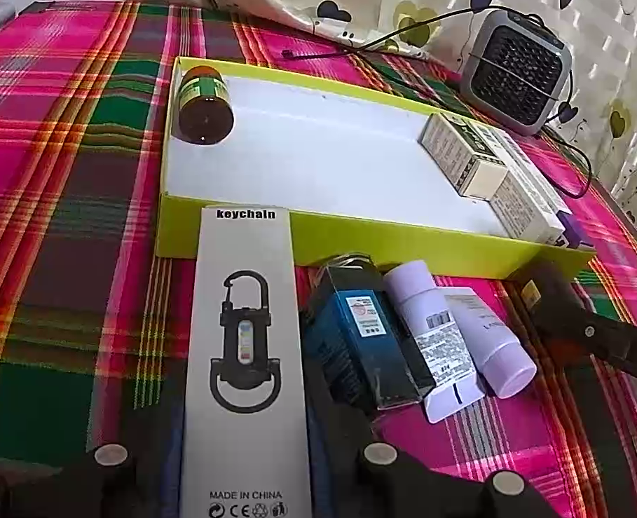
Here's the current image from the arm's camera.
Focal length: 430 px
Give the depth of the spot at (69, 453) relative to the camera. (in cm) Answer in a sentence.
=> I'd say 11.0 centimetres.
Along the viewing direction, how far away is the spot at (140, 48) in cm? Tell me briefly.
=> About 33.2 centimetres from the camera.
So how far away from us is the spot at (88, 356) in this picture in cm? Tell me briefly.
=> 13.5 centimetres from the camera.
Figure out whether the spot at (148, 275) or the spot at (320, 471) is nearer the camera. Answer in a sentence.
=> The spot at (320, 471) sits closer.
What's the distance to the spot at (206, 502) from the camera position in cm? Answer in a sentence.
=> Its depth is about 8.2 centimetres.
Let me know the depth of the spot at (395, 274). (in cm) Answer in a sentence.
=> It's 18.7 centimetres away.
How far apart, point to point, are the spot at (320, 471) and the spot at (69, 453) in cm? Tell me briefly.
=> Close to 8.6 centimetres.
